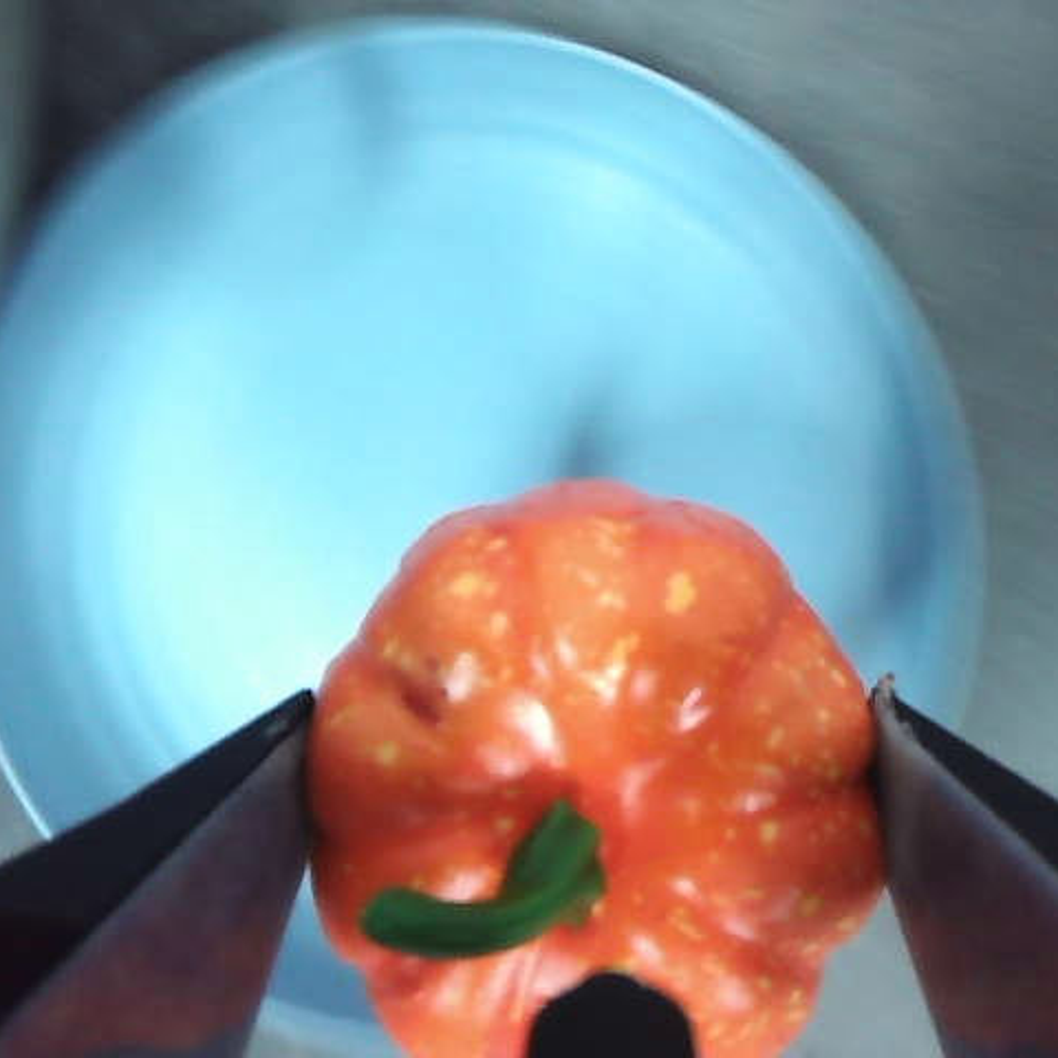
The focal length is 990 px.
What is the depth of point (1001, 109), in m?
0.23
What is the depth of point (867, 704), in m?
0.12
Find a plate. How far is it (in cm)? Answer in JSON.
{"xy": [446, 397], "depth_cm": 22.2}
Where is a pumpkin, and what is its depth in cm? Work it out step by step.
Pixel: (598, 761)
Edge pixels: (311, 769), (867, 769)
Span in the image = 867 − 311 = 556 px
True span ≈ 6.5 cm
Distance from the camera = focal length × true span / span in the image = 990 × 6.5 / 556 = 11.6 cm
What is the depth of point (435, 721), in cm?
10.7
